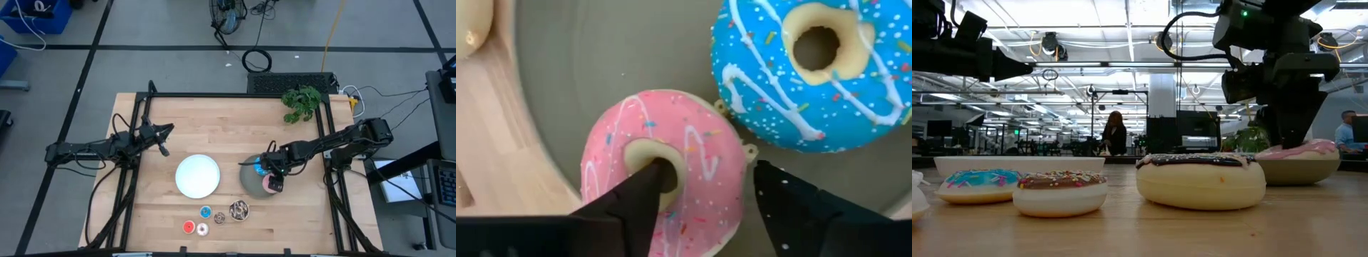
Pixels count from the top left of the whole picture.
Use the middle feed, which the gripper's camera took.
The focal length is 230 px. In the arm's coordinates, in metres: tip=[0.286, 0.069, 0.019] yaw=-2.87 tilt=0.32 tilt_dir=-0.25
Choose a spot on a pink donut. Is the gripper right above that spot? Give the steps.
Pink donut: at (702, 189)
Where the gripper would land: (707, 169)
Gap right in the picture ≈ 0.001 m
Gap up in the picture ≈ -0.002 m
Picture right, in the arm's axes = (cos(yaw), sin(yaw)) = (cos(-2.87), sin(-2.87)) = (-0.963, -0.268)
Picture up, in the arm's axes = (-sin(yaw), cos(yaw)) = (0.268, -0.963)
Move = gap right × picture right + gap up × picture up = 0.001 × (-0.963, -0.268) + (-0.002) × (0.268, -0.963) = (-0.001, 0.002) m
Target = tip + move = (0.286, 0.069) + (-0.001, 0.002) = (0.285, 0.071) m
Distance to move = √((-0.001)² + 0.002²) = 0.002 m
Lined up (within 0.02 m)? 0.002 < 0.02, so yes
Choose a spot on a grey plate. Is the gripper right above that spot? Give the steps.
Grey plate: at (591, 64)
Where the gripper would land: (707, 169)
Gap right in the picture ≈ -0.075 m
Gap up in the picture ≈ 0.050 m
Picture right, in the arm's axes = (cos(yaw), sin(yaw)) = (cos(-2.87), sin(-2.87)) = (-0.963, -0.268)
Picture up, in the arm's axes = (-sin(yaw), cos(yaw)) = (0.268, -0.963)
Move = gap right × picture right + gap up × picture up = -0.075 × (-0.963, -0.268) + 0.050 × (0.268, -0.963) = (0.086, -0.028) m
Target = tip + move = (0.286, 0.069) + (0.086, -0.028) = (0.372, 0.041) m
Distance to move = √(0.086² + (-0.028)²) = 0.090 m
Lined up (within 0.02 m)? 0.090 ≥ 0.02, so no
